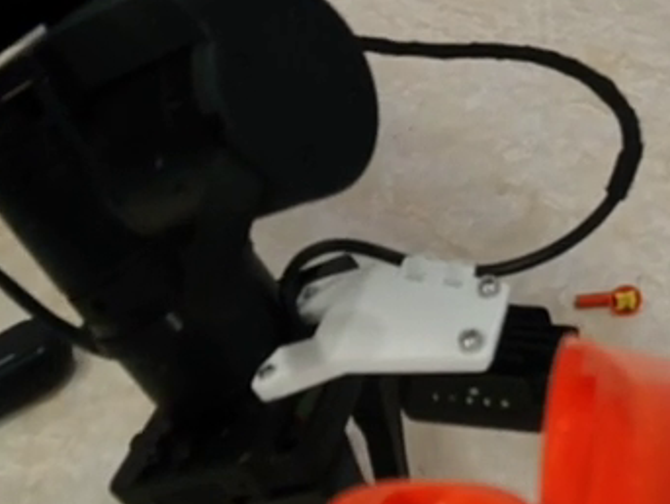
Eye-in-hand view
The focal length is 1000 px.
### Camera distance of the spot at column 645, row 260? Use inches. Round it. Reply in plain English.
The camera is separated from the spot at column 645, row 260 by 19 in.

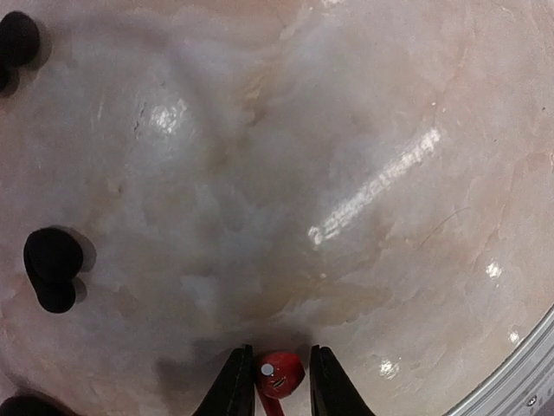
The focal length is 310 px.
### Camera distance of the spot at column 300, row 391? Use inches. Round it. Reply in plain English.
The camera is separated from the spot at column 300, row 391 by 4 in.

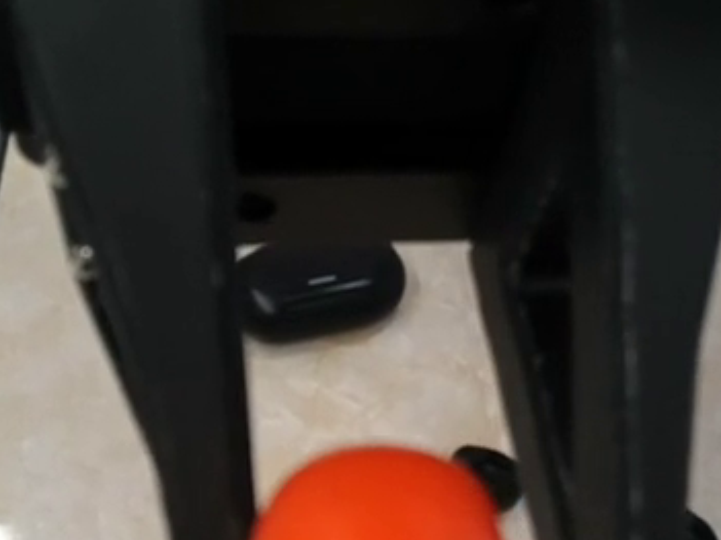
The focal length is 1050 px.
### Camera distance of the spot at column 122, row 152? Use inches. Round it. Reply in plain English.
The camera is separated from the spot at column 122, row 152 by 4 in.

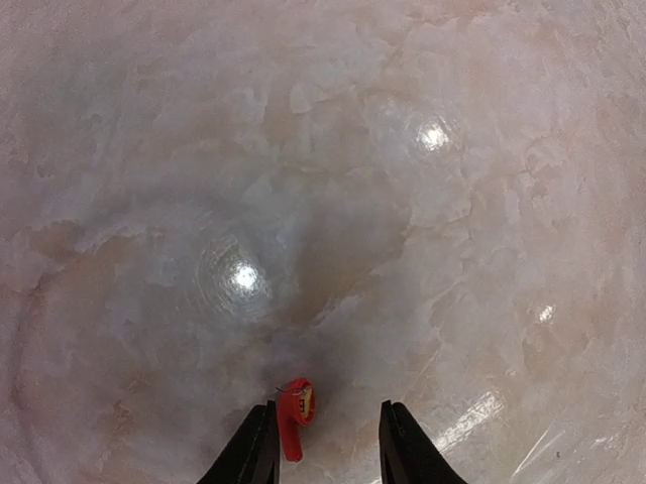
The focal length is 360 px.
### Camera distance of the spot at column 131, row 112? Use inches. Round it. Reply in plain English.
The camera is separated from the spot at column 131, row 112 by 5 in.

